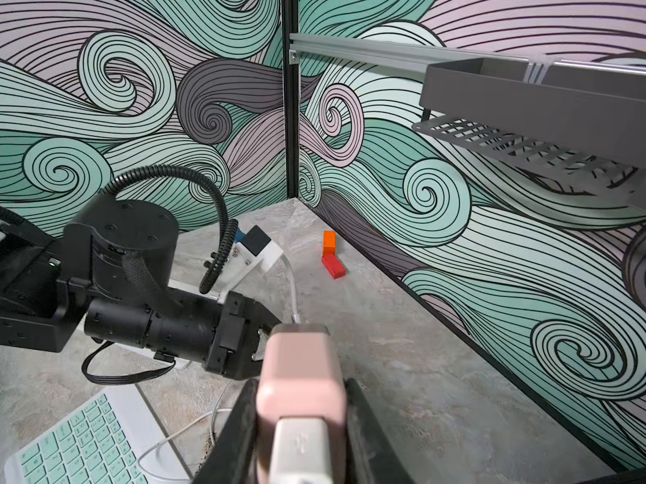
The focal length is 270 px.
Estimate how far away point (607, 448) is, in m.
0.376
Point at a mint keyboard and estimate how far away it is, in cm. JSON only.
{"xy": [84, 452], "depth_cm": 35.2}
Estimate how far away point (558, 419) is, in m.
0.402
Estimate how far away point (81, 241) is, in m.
0.196
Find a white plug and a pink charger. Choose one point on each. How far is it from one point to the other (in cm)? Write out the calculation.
White plug: pixel (302, 464), depth ≈ 6.5 cm
Pink charger: pixel (302, 380), depth ≈ 8.1 cm
Offset across the image ≈ 1.1 cm
Depth offset = 8.1 − 6.5 = 1.6 cm
Straight-line distance = √(offset across the image² + depth offset²) = √(1.1² + 1.6²) = 1.9 cm
